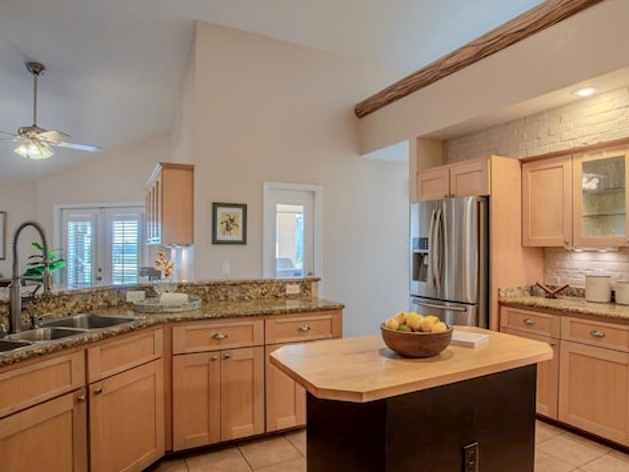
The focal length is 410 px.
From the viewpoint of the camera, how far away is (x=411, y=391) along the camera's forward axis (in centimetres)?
134

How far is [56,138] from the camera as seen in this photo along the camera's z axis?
14.3 feet

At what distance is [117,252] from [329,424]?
6484 millimetres

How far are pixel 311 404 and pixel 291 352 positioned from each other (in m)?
0.27

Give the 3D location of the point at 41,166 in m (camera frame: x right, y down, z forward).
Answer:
(-4.19, -1.07, 6.85)

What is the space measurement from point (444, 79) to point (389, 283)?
2.62 m

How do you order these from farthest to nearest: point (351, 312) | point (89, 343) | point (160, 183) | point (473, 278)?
point (351, 312) → point (160, 183) → point (473, 278) → point (89, 343)

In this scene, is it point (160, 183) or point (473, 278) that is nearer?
point (473, 278)

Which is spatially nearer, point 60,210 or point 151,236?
point 151,236

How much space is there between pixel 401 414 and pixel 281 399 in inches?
66.9

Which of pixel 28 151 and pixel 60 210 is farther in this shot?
pixel 60 210

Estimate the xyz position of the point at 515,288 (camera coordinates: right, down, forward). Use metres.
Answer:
(1.77, 0.46, 3.45)

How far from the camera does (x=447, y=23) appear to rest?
14.2 ft

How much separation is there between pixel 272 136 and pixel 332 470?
373 centimetres

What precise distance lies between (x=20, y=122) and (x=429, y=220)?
5213mm

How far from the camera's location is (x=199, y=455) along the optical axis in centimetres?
271

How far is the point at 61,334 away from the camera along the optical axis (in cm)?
236

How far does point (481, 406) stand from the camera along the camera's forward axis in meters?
1.55

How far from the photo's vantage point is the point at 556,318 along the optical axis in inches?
114

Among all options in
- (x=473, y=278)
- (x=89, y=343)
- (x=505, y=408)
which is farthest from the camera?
(x=473, y=278)

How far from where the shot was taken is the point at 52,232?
7.23m

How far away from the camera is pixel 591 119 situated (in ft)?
10.1

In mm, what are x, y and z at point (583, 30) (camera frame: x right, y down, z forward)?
(1821, -1392, 2671)
